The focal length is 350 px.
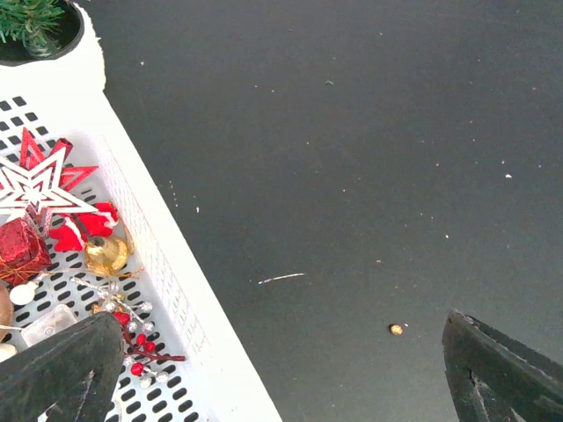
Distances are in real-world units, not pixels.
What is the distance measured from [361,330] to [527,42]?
47.0cm

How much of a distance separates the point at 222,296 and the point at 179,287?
9.7cm

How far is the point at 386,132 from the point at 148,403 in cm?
34.3

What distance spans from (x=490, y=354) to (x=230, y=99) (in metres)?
0.368

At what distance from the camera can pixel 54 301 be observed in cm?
27.6

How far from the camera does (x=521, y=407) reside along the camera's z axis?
0.212 feet

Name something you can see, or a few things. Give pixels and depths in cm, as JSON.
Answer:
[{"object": "pale splinter", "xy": [281, 278], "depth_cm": 30.5}, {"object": "gold bell", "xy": [106, 255], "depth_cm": 27.5}, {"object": "red cube", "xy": [19, 249], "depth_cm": 25.5}]

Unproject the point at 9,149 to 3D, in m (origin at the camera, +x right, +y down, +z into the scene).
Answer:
(-0.218, -0.051, 0.272)

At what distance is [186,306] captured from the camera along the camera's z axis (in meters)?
0.205

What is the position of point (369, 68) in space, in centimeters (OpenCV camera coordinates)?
(10.7, -18.1, 42.8)

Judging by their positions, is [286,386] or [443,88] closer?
[286,386]

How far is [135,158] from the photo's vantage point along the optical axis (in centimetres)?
22.5

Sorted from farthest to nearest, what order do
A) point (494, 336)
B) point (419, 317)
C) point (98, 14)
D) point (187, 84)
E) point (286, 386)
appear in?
point (98, 14), point (187, 84), point (419, 317), point (286, 386), point (494, 336)

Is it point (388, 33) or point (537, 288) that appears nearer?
point (537, 288)

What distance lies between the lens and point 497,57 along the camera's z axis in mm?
456

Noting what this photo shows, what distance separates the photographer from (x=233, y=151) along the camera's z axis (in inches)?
14.14

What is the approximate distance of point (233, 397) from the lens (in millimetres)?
174

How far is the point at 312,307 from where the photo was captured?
296 millimetres
